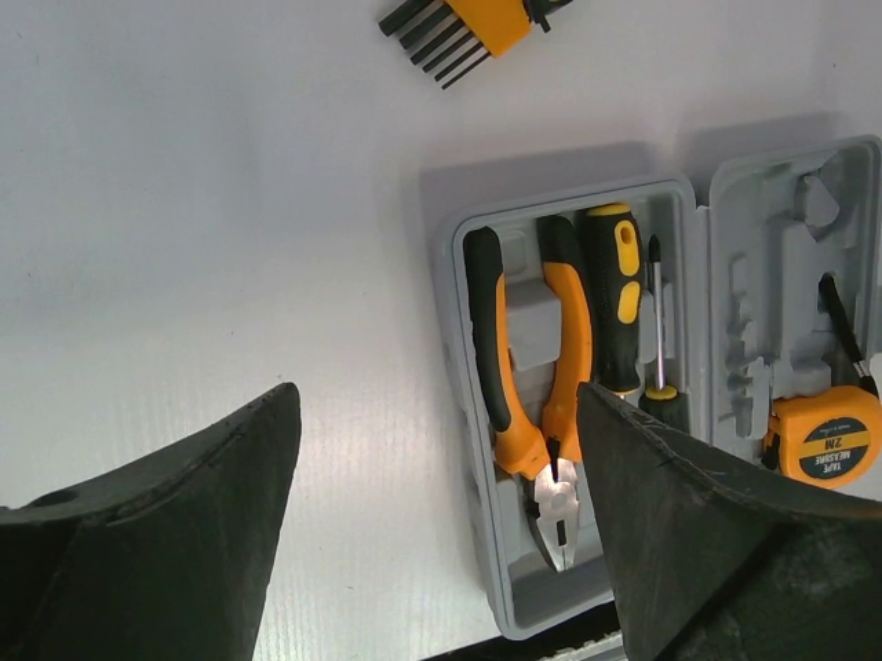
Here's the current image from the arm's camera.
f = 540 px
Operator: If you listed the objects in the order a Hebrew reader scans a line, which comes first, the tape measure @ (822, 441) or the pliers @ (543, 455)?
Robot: the tape measure
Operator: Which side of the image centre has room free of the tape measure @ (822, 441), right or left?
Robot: left
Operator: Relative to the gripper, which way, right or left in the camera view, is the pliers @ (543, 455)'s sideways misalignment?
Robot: right
